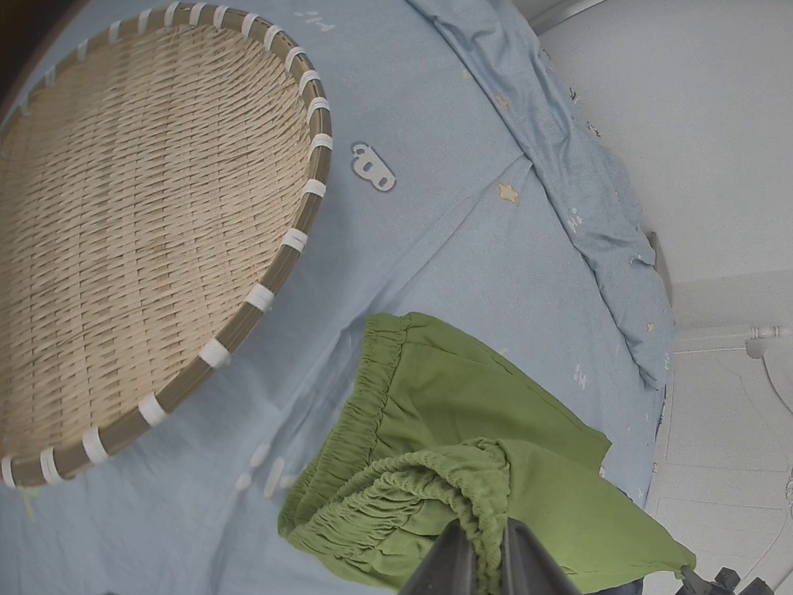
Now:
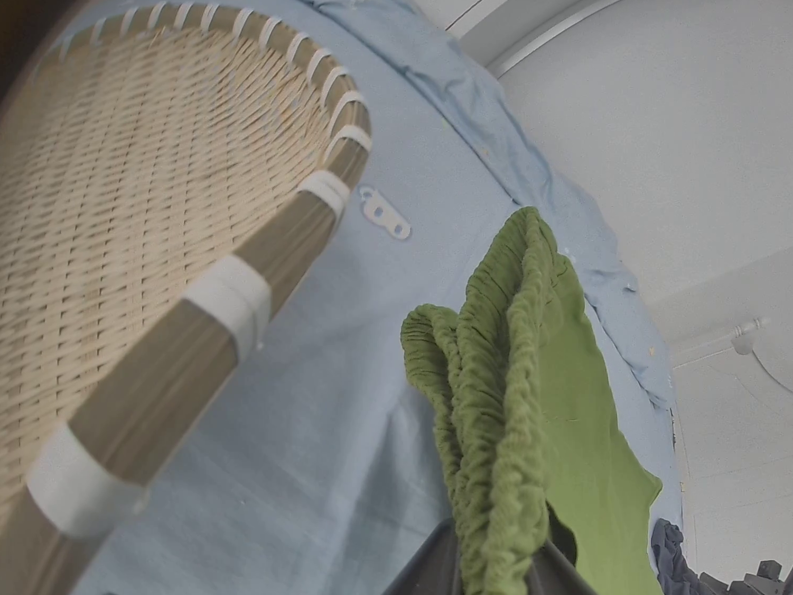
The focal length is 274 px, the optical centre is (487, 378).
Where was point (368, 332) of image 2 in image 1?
[339, 266]
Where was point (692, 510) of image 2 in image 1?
[658, 492]
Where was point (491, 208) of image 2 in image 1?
[488, 161]
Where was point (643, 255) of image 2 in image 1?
[679, 232]
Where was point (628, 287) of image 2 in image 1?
[640, 259]
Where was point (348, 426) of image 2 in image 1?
[312, 330]
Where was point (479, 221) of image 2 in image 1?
[473, 174]
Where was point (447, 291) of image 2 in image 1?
[418, 237]
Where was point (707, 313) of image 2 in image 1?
[730, 307]
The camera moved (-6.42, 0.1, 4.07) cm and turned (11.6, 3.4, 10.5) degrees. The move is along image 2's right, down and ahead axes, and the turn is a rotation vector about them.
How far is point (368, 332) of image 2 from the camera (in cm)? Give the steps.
Match in image 1: (339, 266)
Lens distortion: too large to triangulate
Depth by eye ≈ 14.0 cm
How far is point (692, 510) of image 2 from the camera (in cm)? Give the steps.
Match in image 1: (658, 492)
Lens distortion: too large to triangulate
Depth by eye ≈ 77.7 cm
